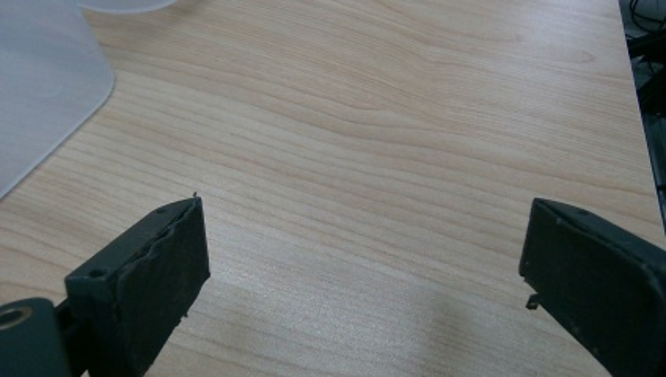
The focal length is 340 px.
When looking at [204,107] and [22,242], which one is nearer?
[22,242]

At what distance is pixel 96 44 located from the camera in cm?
16.5

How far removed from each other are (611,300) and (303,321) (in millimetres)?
82

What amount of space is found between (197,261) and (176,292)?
0.034ft

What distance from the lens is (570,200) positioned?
5.72 inches

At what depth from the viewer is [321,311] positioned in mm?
115

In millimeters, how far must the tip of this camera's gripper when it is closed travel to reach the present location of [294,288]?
36

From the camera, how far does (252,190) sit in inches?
5.45

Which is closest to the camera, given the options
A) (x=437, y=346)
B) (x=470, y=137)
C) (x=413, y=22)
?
(x=437, y=346)

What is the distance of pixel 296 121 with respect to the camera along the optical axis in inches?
6.29

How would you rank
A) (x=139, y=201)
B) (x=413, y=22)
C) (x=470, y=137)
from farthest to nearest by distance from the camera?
(x=413, y=22)
(x=470, y=137)
(x=139, y=201)

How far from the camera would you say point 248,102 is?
165mm

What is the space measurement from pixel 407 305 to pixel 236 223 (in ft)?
0.23

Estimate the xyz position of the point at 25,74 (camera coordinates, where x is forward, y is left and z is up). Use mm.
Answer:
(153, 138, 51)

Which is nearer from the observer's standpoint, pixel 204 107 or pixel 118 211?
pixel 118 211

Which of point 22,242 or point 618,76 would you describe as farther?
point 618,76

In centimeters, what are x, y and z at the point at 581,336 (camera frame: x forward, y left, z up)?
(7.3, -5.4, -3.2)

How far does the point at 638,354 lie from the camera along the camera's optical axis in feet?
0.20

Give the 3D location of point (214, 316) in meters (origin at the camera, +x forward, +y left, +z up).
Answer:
(0.112, 0.039, -0.042)

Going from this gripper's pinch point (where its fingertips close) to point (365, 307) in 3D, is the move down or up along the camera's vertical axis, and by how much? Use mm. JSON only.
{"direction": "down", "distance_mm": 34}

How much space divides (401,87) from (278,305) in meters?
0.12

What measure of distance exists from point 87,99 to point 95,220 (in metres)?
0.07

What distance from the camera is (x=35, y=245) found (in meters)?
0.12

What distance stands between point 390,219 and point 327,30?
0.12 metres

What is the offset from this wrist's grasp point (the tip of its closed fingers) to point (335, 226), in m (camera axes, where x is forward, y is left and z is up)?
(0.020, 0.008, -0.008)

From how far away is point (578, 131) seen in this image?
16.7 centimetres

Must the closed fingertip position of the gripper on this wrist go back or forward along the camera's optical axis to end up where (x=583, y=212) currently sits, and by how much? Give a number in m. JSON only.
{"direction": "back", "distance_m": 0.035}
